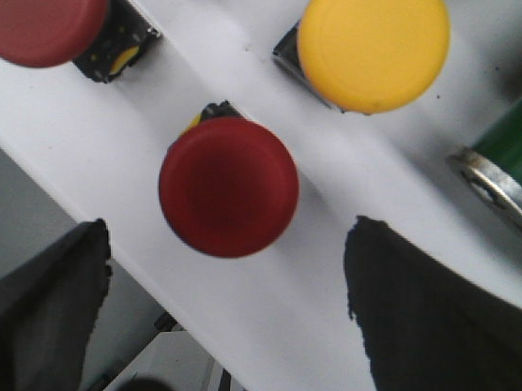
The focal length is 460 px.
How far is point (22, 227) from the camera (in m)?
1.031
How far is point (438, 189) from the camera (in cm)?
19.5
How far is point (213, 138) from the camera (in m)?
0.122
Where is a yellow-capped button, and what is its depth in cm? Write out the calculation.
Position in the image: (373, 38)
Edges: (298, 37), (448, 37)
Size in pixels = 448 - 298 = 150 px
Real size ~ 3.7 cm
Depth = focal length * real size / size in pixels = 460 * 3.7 / 150 = 11.3 cm
